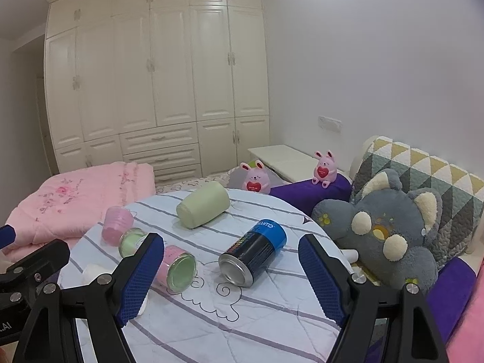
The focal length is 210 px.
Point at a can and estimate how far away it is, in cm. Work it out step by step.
Pixel: (253, 257)
Opposite edges: (240, 238), (265, 266)
Span in pixels = √((265 − 240)² + (266 − 238)²) = 38 px
Actual span ≈ 5.6 cm
Depth = focal length × actual span / span in pixels = 210 × 5.6 / 38 = 30.9 cm
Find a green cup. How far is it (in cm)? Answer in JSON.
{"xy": [203, 204], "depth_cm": 43.9}
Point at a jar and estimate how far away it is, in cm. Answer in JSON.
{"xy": [179, 267], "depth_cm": 27.7}
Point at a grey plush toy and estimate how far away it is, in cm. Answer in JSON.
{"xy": [380, 231], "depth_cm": 59.5}
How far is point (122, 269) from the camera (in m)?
0.08
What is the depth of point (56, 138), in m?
1.60
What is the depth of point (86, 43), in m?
1.36
